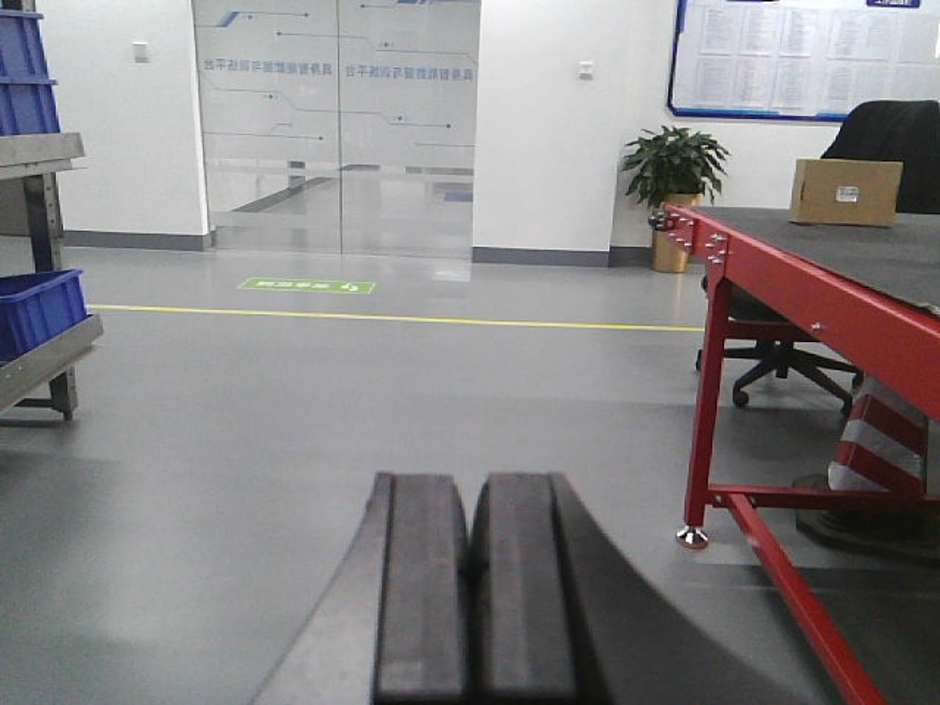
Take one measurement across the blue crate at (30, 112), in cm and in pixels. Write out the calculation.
Actual size ≈ 13.9 cm
Edge pixels: (30, 80), (30, 132)
Size in the image = 132 − 80 = 52 px
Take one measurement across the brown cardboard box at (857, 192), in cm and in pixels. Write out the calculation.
Actual size ≈ 24.1 cm
Edge pixels: (794, 190), (897, 194)
Size in the image = √((897 − 794)² + (194 − 190)²) = 103 px
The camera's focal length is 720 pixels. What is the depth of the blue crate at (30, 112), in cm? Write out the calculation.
Depth = focal length × actual size / size in the image = 720 × 13.9 / 52 = 192.5 cm
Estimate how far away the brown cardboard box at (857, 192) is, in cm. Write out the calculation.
Depth = focal length × actual size / size in the image = 720 × 24.1 / 103 = 168.5 cm
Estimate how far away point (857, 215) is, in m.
1.81
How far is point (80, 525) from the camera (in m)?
1.79
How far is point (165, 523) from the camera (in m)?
1.81
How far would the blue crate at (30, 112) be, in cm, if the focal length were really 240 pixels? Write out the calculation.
Depth = focal length × actual size / size in the image = 240 × 13.9 / 52 = 64.2 cm
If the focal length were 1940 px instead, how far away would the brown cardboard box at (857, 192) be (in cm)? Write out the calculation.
Depth = focal length × actual size / size in the image = 1940 × 24.1 / 103 = 453.9 cm
